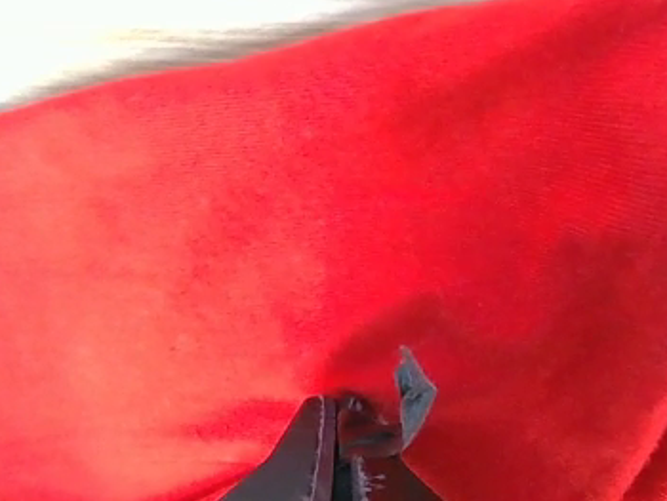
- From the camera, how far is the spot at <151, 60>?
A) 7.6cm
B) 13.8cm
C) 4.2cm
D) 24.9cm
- B
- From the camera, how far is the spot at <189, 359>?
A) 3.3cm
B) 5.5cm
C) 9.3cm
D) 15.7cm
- D
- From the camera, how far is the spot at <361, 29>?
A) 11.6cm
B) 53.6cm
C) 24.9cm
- A
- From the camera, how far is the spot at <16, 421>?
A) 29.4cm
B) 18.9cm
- B
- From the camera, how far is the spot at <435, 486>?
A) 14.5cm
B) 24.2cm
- A
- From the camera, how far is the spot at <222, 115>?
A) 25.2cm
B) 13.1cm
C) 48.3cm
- B
